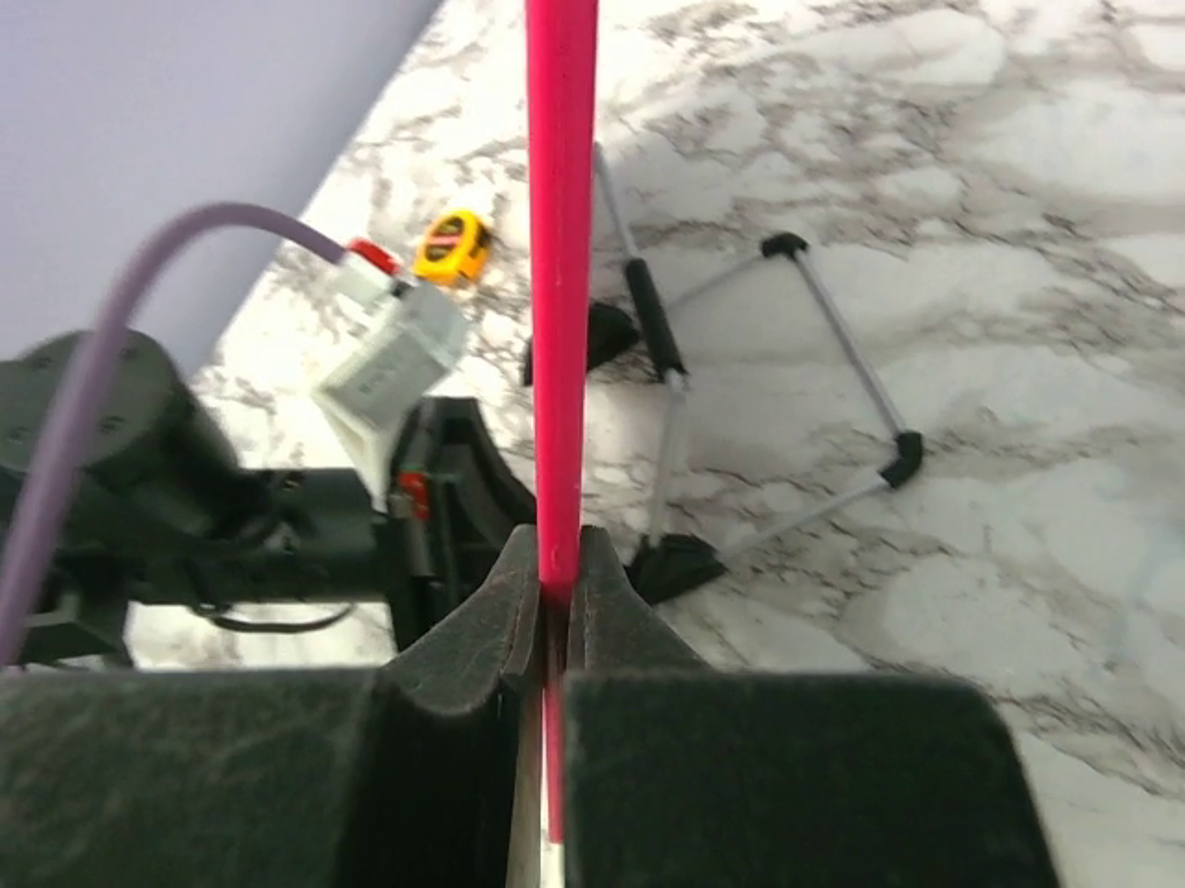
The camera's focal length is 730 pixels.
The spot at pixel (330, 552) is 129 millimetres above the table.
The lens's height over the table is 297 millimetres.
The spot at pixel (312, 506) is 139 millimetres above the table.
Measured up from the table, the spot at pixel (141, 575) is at 167 millimetres.
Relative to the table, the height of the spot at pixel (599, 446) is 0 millimetres.
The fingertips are 181 millimetres off the table.
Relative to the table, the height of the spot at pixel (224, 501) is 168 millimetres.
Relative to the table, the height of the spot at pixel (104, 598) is 171 millimetres.
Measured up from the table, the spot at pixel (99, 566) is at 179 millimetres.
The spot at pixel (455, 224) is 20 millimetres above the table.
